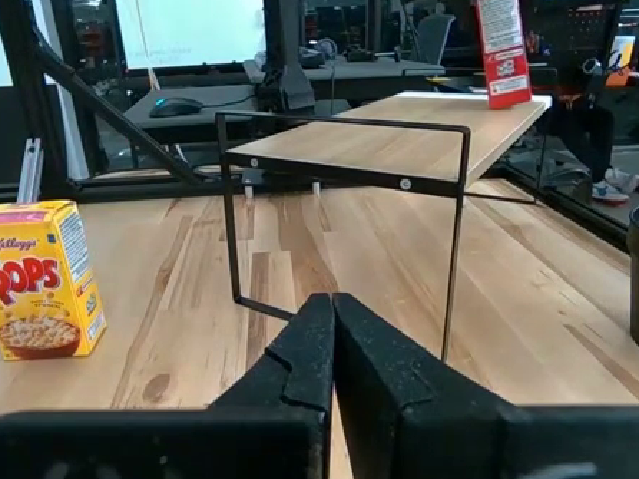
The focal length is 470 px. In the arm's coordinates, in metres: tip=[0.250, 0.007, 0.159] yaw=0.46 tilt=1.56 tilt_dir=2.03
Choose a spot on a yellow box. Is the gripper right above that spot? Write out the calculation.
Yellow box: pixel (33, 277)
Where the gripper would land: below the image
Offset right in the image ~ -0.210 m
Offset up in the image ~ 0.220 m
Image right, in the arm's axes = (cos(yaw), sin(yaw)) = (cos(0.46), sin(0.46)) = (0.896, 0.444)
Image up, in the arm's axes = (-sin(yaw), cos(yaw)) = (-0.444, 0.896)
Move = offset right * image right + offset up * image up = -0.210 * (0.896, 0.444) + 0.220 * (-0.444, 0.896) = (-0.286, 0.104) m
New position = tip + move = (0.250, 0.007) + (-0.286, 0.104) = (-0.036, 0.111) m
Distance to move = sqrt((-0.286)**2 + 0.104**2) = 0.304 m
Lined up (within 0.02 m)? 0.304 >= 0.02, so no
